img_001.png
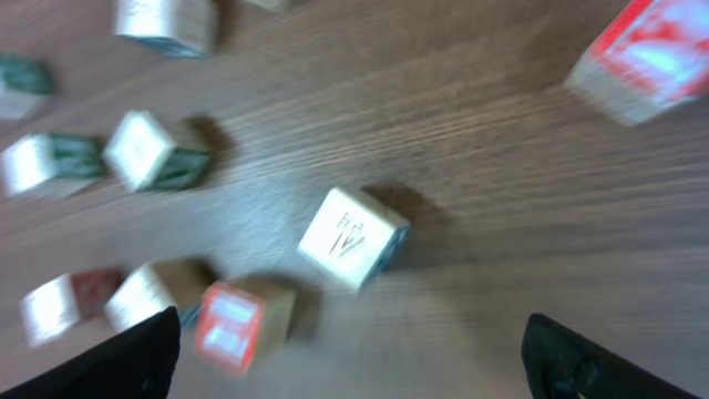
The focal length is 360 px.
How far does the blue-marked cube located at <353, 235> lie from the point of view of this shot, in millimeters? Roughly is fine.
I'd say 137 millimeters.

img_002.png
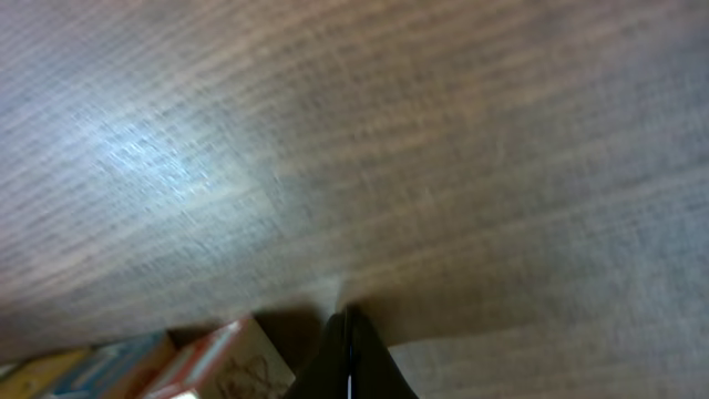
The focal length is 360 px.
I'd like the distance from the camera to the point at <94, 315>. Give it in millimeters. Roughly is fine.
112 millimeters, roughly.

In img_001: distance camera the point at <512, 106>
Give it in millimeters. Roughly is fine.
About 144 millimeters from the camera.

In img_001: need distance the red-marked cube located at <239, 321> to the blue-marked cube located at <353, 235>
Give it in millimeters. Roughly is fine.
Around 66 millimeters, point to point.

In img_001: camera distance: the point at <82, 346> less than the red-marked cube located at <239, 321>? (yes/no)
No.

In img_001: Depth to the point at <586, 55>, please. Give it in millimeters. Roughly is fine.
I'd estimate 114 millimeters.

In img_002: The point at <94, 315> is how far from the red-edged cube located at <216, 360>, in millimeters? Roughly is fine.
About 56 millimeters, straight-line.

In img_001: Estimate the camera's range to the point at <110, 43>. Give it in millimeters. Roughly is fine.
I'd say 227 millimeters.

